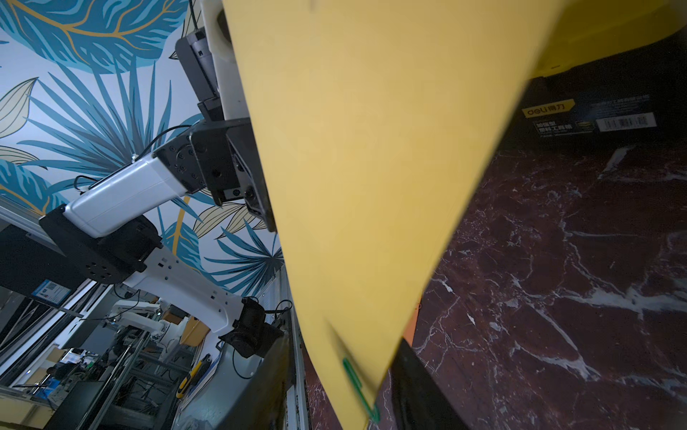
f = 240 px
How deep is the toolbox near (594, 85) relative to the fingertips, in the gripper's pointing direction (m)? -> 0.211 metres
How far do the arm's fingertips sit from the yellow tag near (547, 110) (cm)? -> 37.1 centimetres
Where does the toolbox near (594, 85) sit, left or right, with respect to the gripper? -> Right
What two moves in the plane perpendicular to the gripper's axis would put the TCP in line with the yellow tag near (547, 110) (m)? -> Right 0.258 metres / up 0.059 metres
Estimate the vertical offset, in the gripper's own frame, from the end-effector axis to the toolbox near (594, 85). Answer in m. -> Up 0.085 metres
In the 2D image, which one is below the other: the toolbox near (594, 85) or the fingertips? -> The fingertips
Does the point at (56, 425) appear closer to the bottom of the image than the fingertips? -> Yes
